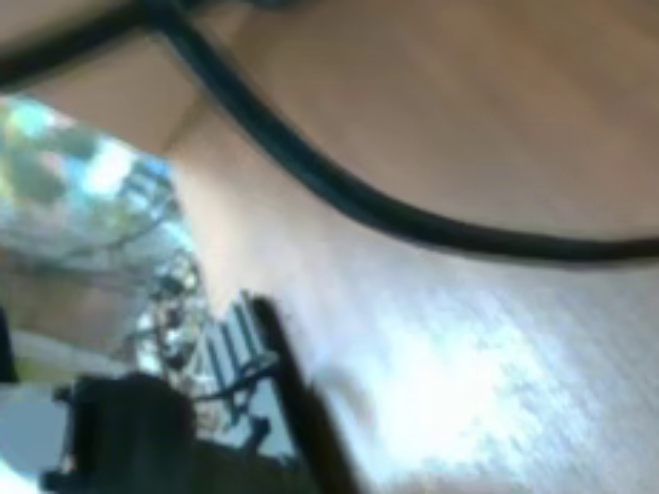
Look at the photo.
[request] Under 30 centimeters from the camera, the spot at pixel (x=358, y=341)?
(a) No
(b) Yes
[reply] a
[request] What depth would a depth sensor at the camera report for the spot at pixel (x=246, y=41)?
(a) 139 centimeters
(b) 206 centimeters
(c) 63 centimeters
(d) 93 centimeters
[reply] d
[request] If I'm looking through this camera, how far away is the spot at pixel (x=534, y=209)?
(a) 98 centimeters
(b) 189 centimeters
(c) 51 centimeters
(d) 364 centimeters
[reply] c
